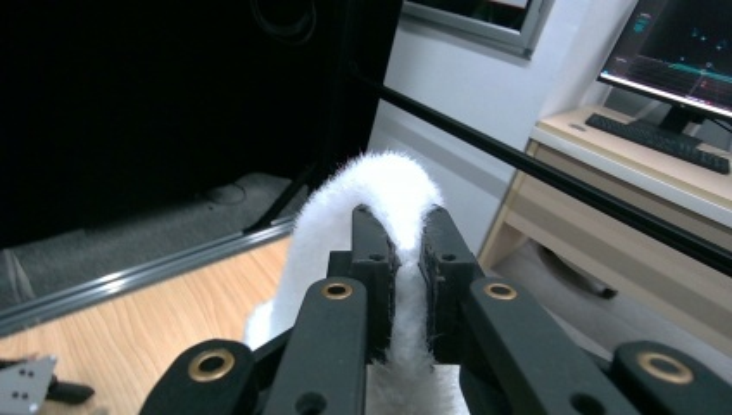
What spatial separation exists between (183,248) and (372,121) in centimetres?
91.0

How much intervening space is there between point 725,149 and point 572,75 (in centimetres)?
69.6

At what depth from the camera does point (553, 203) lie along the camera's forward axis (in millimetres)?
1313

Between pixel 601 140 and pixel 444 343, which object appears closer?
pixel 444 343

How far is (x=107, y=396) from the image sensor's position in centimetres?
44.2

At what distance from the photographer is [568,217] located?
50.76 inches

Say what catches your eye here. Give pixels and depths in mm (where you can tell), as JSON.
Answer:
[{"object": "monitor", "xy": [682, 52], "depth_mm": 1209}, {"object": "fluffy white fabric", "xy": [380, 194]}]

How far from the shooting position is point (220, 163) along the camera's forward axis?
165.0 centimetres

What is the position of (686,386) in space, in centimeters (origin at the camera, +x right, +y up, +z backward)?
(4.3, -2.4, -5.0)

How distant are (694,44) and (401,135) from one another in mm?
1032

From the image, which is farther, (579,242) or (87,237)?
(87,237)

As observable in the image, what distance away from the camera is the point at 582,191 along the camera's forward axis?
922 millimetres

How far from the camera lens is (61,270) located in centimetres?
131.7

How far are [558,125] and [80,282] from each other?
171.4 centimetres

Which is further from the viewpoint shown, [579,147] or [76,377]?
[579,147]

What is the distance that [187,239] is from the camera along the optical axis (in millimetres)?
1566

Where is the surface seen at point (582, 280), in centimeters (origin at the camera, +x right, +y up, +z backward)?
(101.9, -34.5, -174.8)

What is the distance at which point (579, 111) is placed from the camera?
142.5 cm
